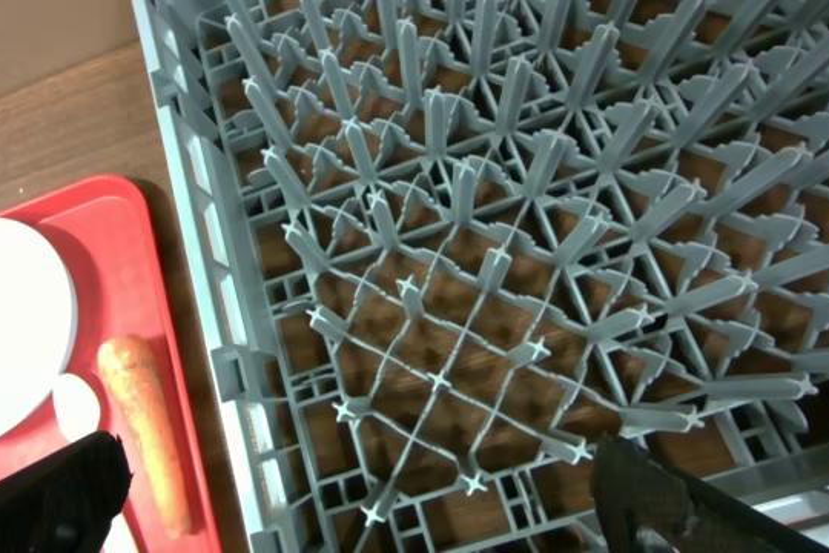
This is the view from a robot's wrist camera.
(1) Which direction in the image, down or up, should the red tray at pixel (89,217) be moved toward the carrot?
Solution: down
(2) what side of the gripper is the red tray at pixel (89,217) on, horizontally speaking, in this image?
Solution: left
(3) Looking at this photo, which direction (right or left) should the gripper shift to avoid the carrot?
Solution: right
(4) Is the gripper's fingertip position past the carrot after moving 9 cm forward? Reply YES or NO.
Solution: NO
